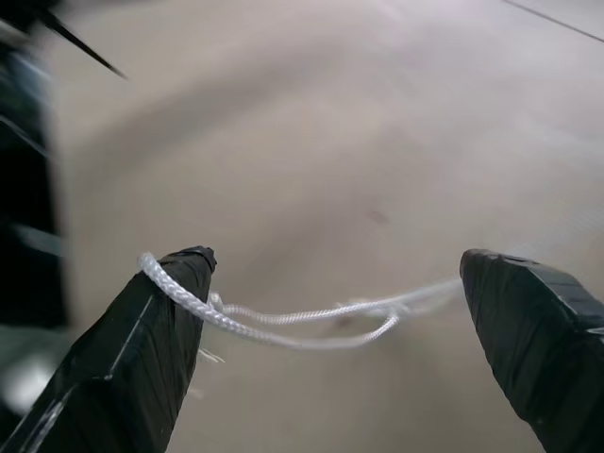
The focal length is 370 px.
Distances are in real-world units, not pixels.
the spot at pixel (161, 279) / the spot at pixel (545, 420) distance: 0.08 metres
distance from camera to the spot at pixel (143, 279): 0.07 metres
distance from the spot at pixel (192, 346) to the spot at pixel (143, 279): 0.02 metres
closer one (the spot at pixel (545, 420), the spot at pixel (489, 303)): the spot at pixel (545, 420)
